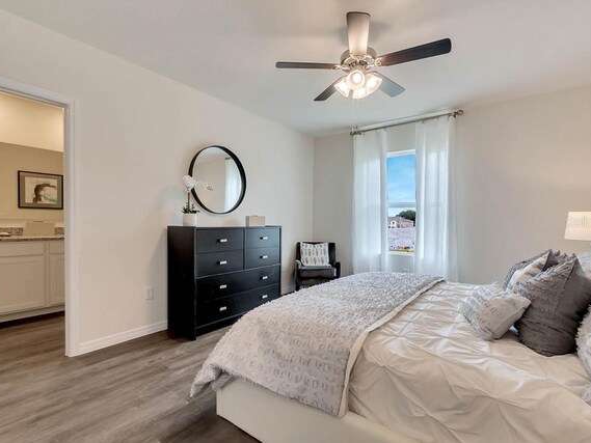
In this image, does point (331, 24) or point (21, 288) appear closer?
point (331, 24)

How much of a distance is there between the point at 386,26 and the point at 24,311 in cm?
449

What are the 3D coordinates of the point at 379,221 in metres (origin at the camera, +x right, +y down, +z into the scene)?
(1.18, 0.00, 4.29)

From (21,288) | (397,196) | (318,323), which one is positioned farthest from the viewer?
(397,196)

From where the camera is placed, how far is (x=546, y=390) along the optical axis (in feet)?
3.16

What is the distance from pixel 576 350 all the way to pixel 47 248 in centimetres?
452

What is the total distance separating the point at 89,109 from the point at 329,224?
3419 mm

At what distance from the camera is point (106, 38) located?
236 cm

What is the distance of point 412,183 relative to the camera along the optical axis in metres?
4.23

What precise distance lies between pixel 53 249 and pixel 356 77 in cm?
375

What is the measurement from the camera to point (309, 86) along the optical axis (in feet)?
10.2

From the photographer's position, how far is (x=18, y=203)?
3.69m

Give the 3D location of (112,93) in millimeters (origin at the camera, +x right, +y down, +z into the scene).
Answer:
(-1600, -1118, 2630)

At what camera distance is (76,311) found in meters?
2.43

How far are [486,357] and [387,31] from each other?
7.20 ft

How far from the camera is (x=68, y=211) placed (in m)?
2.38

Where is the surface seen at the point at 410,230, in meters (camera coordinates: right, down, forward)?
(1.59, 0.13, 4.21)

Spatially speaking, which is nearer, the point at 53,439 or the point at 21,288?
the point at 53,439

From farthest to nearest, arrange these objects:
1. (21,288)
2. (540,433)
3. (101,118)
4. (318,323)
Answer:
(21,288)
(101,118)
(318,323)
(540,433)

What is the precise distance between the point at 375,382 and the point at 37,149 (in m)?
4.73

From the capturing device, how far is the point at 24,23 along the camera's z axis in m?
2.15

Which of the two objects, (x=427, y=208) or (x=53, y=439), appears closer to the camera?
(x=53, y=439)

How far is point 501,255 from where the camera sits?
3540mm
